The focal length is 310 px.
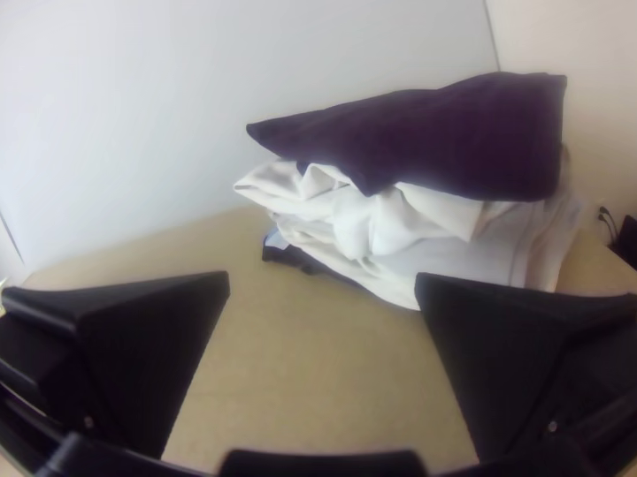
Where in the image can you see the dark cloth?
(448, 141)

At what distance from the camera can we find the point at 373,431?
16.4 centimetres

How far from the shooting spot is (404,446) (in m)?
0.148

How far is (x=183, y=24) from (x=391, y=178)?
0.652 meters

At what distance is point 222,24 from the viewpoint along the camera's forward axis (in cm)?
52.1

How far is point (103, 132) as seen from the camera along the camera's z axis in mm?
610

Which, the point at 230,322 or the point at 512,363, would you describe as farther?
the point at 230,322

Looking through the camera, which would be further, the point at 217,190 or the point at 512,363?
the point at 217,190

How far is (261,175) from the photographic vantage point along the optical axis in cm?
27.9

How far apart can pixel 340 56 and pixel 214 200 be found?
458mm

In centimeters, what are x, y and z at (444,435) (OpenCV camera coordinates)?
(7.5, 12.3, 14.6)

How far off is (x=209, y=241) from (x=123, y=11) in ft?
2.035

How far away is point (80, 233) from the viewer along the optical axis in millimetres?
758

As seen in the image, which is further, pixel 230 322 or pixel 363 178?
pixel 230 322

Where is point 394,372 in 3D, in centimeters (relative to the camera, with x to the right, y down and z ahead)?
(5.3, 9.8, 20.0)

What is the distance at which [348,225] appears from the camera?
220 mm

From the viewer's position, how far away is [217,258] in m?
0.422

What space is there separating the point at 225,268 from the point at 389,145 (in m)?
0.288
